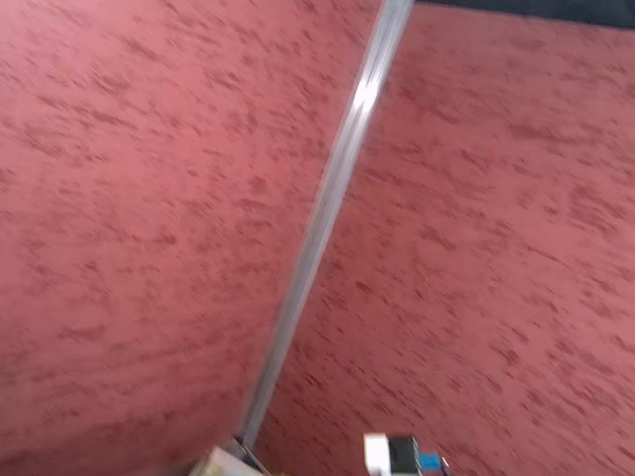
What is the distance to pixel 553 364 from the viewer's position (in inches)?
26.74

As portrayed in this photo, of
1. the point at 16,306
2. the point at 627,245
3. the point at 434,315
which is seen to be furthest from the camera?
the point at 434,315

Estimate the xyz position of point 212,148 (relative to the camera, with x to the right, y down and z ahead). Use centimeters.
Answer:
(-15.6, -12.1, 64.5)

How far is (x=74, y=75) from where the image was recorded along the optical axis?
465 mm

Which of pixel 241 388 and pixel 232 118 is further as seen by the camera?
pixel 241 388

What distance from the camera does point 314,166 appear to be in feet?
2.796

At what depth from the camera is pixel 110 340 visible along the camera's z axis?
634 mm

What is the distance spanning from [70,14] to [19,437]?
52.4 cm

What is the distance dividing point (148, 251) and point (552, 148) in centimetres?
61.8

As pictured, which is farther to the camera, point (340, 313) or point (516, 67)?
point (340, 313)

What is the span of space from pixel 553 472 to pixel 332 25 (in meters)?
0.735

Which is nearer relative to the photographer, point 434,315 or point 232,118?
point 232,118

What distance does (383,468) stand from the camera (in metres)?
0.376

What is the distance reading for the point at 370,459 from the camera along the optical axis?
381mm

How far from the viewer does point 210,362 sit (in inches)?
33.08

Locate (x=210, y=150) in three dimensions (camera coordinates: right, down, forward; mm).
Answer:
(-159, -118, 643)

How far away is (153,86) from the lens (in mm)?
539

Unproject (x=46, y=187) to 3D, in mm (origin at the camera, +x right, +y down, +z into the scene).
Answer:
(-312, -53, 485)

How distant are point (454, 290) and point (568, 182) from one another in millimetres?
225

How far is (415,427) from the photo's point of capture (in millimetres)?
799

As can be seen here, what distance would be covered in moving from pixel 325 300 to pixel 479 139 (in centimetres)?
40.7

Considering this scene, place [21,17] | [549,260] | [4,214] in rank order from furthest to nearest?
[549,260]
[4,214]
[21,17]

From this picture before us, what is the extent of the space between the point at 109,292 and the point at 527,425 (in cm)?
66.1
